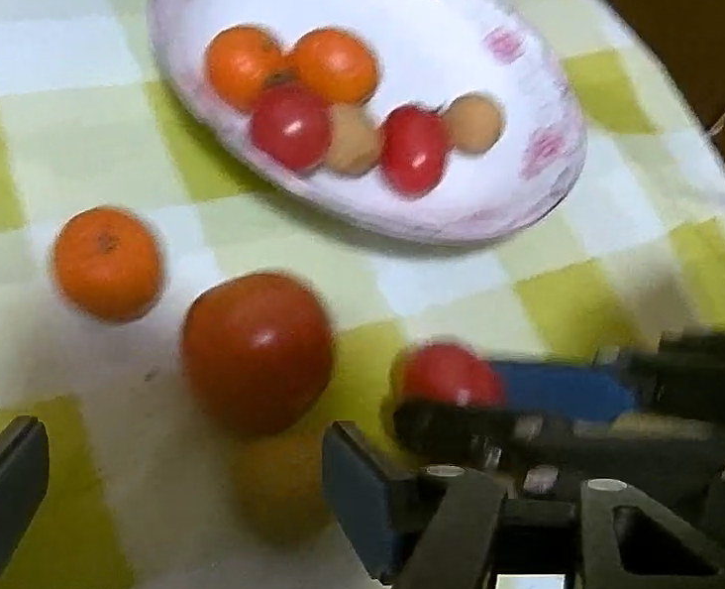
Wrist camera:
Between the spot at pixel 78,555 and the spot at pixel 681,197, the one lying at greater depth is the spot at pixel 681,197.
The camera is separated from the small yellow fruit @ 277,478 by 19 centimetres.
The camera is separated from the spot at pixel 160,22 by 23 centimetres.
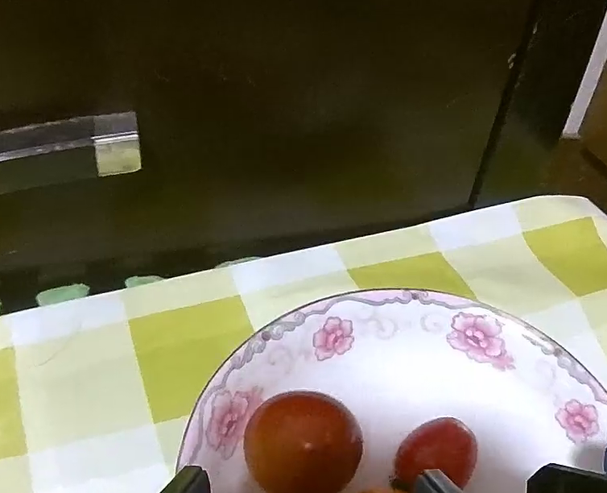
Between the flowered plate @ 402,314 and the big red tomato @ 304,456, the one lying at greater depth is the flowered plate.
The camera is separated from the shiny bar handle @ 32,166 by 22 centimetres.
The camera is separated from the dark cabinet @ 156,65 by 23 centimetres.
